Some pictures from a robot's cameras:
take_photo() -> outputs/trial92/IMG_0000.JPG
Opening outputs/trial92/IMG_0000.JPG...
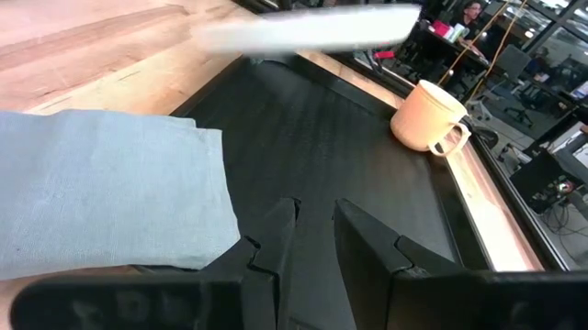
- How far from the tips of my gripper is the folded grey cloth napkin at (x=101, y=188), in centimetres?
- 14.8 centimetres
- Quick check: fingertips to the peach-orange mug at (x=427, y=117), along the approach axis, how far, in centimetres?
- 34.5 centimetres
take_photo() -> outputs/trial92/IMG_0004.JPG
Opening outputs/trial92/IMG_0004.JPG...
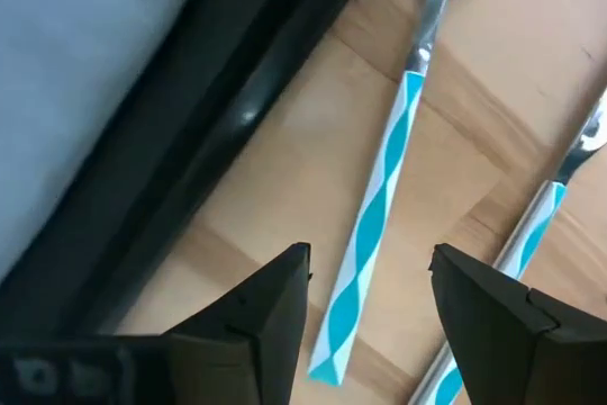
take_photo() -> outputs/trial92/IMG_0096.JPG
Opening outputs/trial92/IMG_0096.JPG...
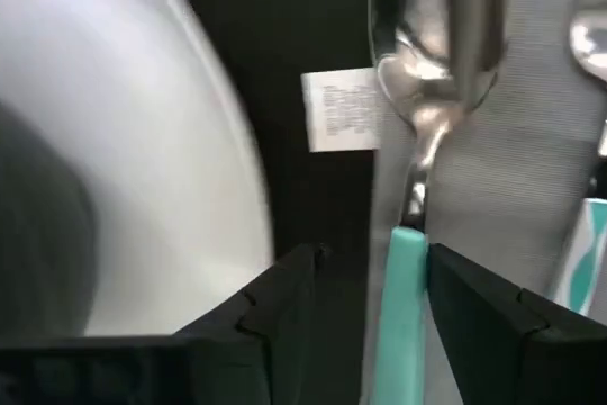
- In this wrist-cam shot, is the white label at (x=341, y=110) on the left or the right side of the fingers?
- left
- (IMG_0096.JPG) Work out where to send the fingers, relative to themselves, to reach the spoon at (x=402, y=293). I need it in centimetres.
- right 0.7 centimetres, down 0.7 centimetres and back 0.4 centimetres
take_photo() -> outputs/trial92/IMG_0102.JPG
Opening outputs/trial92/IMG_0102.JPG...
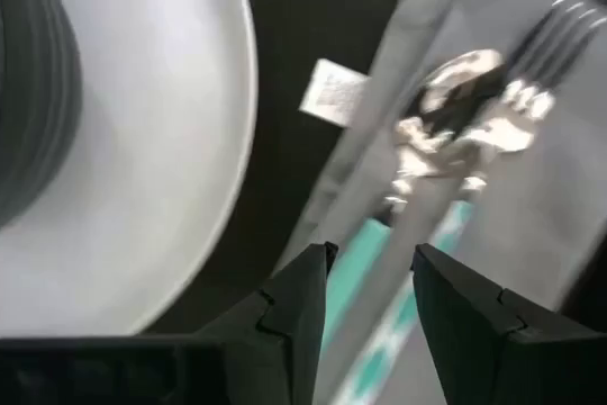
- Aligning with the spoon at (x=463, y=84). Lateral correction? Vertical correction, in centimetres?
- right 4.5 centimetres and up 4.8 centimetres
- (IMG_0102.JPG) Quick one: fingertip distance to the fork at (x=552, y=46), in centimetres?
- 14.5 centimetres
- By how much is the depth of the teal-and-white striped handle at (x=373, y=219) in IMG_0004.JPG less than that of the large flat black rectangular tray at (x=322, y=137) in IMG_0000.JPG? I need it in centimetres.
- 24.8 centimetres
